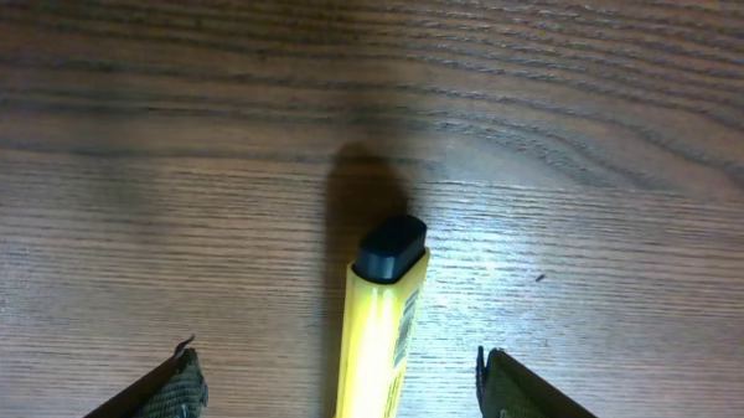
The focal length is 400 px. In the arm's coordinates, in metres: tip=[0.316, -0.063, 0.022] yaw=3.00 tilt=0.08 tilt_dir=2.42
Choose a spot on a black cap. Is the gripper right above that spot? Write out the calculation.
Black cap: pixel (392, 248)
Going straight down, the gripper lands at: (340, 333)
Gap right in the picture ~ 0.013 m
Gap up in the picture ~ 0.024 m
Picture right, in the arm's axes = (cos(yaw), sin(yaw)) = (cos(3.00), sin(3.00)) = (-0.990, 0.141)
Picture up, in the arm's axes = (-sin(yaw), cos(yaw)) = (-0.141, -0.990)
Move = gap right * picture right + gap up * picture up = 0.013 * (-0.990, 0.141) + 0.024 * (-0.141, -0.990) = (-0.016, -0.022) m
Goal = tip + move = (0.316, -0.063) + (-0.016, -0.022) = (0.300, -0.085) m
Length of the move = sqrt((-0.016)**2 + (-0.022)**2) = 0.027 m
Lined up (within 0.02 m)? 0.027 >= 0.02, so no
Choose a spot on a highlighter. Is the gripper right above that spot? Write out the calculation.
Highlighter: pixel (377, 347)
Going straight down, the gripper lands at: (340, 333)
Gap right in the picture ~ 0.009 m
Gap up in the picture ~ -0.002 m
Picture right, in the arm's axes = (cos(yaw), sin(yaw)) = (cos(3.00), sin(3.00)) = (-0.990, 0.141)
Picture up, in the arm's axes = (-sin(yaw), cos(yaw)) = (-0.141, -0.990)
Move = gap right * picture right + gap up * picture up = 0.009 * (-0.990, 0.141) + (-0.002) * (-0.141, -0.990) = (-0.009, 0.003) m
Goal = tip + move = (0.316, -0.063) + (-0.009, 0.003) = (0.307, -0.060) m
Length of the move = sqrt((-0.009)**2 + 0.003**2) = 0.009 m
Lined up (within 0.02 m)? 0.009 < 0.02, so yes
